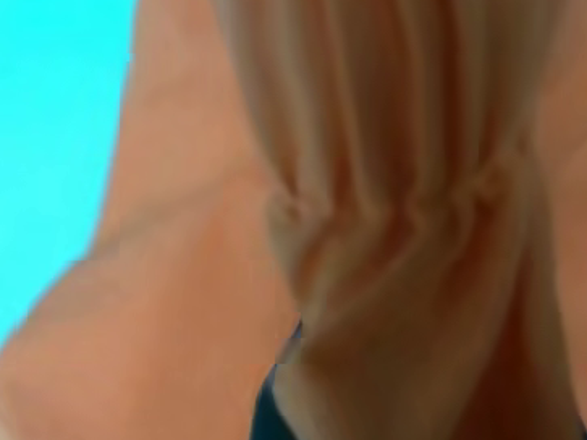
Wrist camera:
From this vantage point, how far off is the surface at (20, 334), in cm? 13.7 cm
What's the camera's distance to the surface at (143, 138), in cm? 13.2 cm
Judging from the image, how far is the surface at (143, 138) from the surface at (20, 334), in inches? 2.0 in
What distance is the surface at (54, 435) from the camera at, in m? 0.133 m
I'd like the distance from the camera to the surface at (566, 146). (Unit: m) 0.118 m
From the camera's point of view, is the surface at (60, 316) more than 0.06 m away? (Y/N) Y
